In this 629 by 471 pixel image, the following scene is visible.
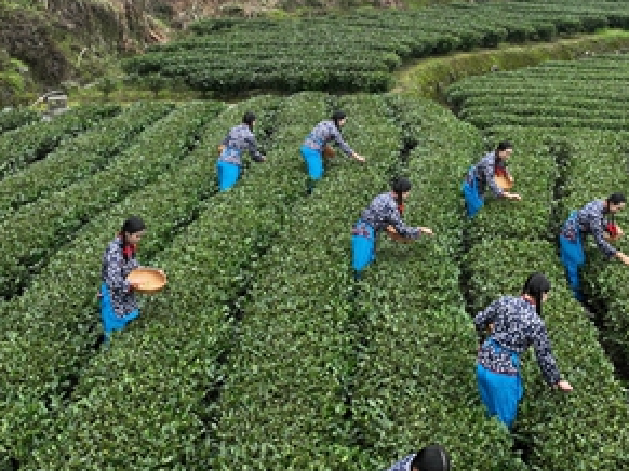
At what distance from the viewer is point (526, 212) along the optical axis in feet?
42.5

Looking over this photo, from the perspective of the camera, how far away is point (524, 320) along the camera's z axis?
25.5ft

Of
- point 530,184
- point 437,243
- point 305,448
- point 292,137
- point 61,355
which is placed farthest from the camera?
point 292,137

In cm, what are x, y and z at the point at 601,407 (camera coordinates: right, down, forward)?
(347, 205, 815)

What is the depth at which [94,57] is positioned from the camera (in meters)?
26.3

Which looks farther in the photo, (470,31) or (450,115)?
(470,31)

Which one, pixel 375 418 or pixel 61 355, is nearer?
pixel 375 418

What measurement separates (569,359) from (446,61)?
19.8 meters

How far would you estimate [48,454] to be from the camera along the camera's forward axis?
27.1ft

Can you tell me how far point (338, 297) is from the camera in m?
10.8

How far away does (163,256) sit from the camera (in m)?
12.3

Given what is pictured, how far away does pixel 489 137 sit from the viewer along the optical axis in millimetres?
18381

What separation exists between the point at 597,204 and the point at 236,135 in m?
8.09

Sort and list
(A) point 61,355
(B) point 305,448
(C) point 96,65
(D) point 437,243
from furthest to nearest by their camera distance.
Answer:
(C) point 96,65
(D) point 437,243
(A) point 61,355
(B) point 305,448

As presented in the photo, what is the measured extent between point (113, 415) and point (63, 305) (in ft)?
9.65

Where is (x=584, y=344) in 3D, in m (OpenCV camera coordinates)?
(3.74, 1.50, 9.26)

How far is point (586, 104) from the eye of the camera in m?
20.9

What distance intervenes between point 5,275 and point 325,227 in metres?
5.29

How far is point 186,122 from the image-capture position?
19.8 meters

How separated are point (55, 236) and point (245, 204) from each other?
3.47 meters

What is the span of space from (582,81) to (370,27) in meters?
10.3

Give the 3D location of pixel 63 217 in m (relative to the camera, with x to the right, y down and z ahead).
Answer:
(-4.75, -0.46, 14.08)

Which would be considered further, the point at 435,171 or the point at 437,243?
the point at 435,171
